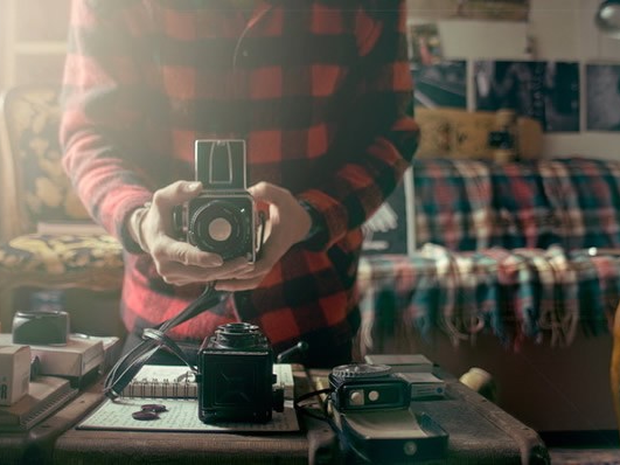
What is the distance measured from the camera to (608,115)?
1388mm

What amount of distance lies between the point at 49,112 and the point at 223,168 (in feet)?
2.03

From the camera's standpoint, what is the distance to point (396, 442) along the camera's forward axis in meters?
0.55

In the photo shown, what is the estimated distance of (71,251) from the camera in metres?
1.35

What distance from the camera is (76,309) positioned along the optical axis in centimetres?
129

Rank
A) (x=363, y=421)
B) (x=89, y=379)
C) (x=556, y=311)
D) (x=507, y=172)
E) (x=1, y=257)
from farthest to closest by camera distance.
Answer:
(x=507, y=172) → (x=556, y=311) → (x=1, y=257) → (x=89, y=379) → (x=363, y=421)

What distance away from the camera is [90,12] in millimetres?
924

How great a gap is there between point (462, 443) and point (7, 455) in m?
0.35

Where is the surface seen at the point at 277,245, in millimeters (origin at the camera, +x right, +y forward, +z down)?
(-37, 824, 15)

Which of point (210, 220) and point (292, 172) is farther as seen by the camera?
point (292, 172)

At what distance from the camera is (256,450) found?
560mm

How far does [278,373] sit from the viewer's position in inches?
29.7

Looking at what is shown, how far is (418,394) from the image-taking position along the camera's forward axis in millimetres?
723

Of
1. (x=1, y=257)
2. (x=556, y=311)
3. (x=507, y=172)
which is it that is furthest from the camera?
(x=507, y=172)

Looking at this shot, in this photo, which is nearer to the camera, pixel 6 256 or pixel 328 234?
pixel 328 234

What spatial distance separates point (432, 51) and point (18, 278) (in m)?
0.92

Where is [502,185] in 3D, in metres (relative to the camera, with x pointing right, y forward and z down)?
(0.49, 1.88, -0.12)

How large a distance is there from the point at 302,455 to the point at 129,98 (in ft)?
1.73

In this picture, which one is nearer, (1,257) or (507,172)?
(1,257)

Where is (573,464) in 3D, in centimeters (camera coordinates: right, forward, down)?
(46, 128, 41)

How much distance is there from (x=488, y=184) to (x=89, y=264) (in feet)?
3.38

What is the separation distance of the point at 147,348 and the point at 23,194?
0.59m

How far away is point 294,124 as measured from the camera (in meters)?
0.91
